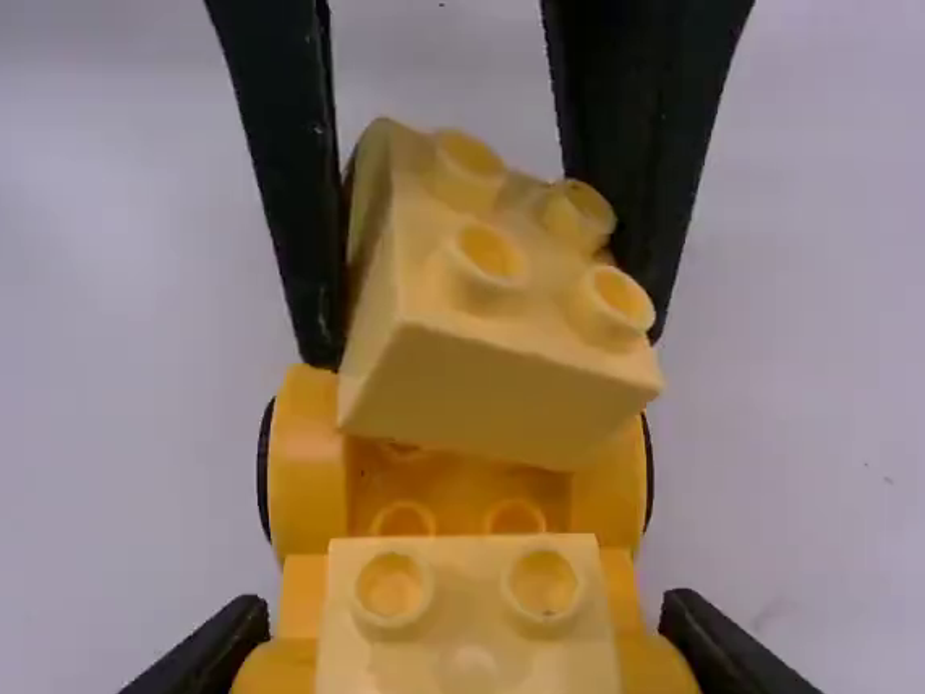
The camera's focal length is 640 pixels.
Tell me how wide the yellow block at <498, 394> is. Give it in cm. 3.4cm.
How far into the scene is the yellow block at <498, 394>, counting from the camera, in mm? 71mm.
